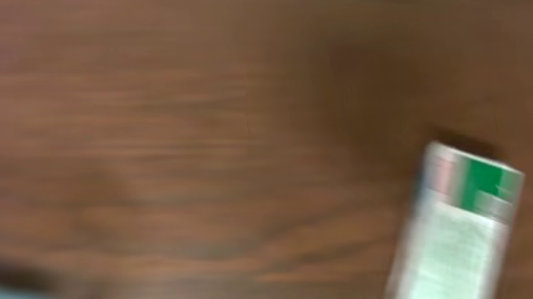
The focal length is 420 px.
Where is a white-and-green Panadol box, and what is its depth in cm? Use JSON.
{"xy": [443, 280], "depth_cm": 24.1}
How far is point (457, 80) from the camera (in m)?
0.286
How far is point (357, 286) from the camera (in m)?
0.266
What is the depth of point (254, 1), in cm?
27.5
